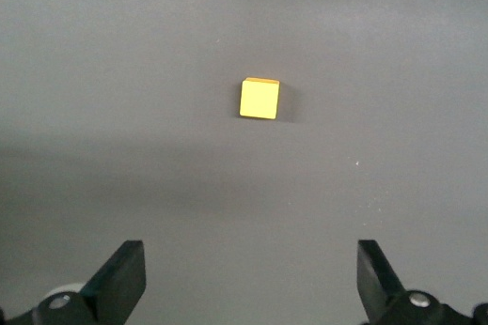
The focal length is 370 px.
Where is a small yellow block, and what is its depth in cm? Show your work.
Pixel: (259, 92)
Edges: (257, 116), (261, 79)
Size in pixels = √((261 - 257)² + (116 - 79)²) = 37 px
True size ≈ 5.3 cm
Distance = focal length × true size / size in pixels = 370 × 5.3 / 37 = 53.0 cm
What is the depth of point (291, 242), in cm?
60.1
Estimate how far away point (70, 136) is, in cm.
58.1
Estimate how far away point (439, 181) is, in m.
0.571
